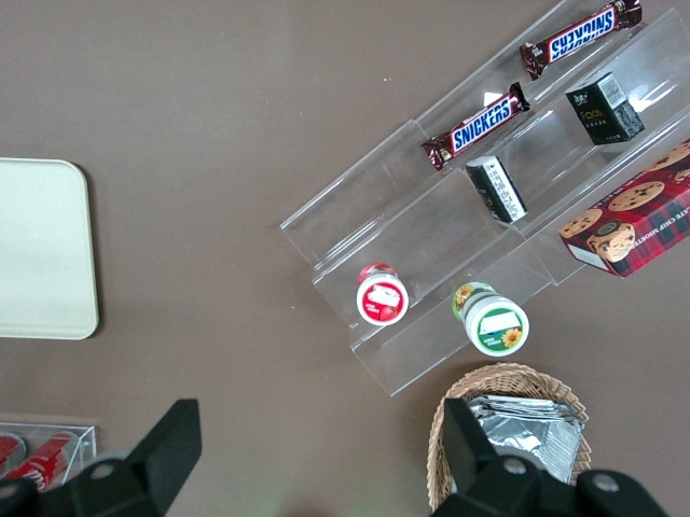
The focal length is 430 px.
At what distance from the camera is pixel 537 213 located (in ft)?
1.846

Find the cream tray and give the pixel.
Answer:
(43,248)

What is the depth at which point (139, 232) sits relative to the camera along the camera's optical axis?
1.961 feet

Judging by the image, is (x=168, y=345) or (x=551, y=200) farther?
(x=168, y=345)

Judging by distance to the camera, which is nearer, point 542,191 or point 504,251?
point 504,251

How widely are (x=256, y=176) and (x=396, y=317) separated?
0.296 metres

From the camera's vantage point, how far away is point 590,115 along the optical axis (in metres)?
0.456

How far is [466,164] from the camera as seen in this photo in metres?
0.499

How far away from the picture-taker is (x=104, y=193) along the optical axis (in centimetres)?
58.6

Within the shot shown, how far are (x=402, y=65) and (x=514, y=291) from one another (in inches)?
12.62

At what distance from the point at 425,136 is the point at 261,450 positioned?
0.529 meters

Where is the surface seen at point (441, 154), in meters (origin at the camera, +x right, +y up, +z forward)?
(0.106, 0.119, 0.504)

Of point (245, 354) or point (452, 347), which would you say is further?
point (245, 354)

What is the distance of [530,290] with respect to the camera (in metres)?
0.508

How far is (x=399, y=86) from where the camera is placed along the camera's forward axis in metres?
0.561

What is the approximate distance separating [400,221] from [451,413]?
468 mm

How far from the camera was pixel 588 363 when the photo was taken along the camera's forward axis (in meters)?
0.645

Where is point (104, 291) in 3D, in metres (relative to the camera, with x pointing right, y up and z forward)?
(-0.354, -0.052, 0.616)
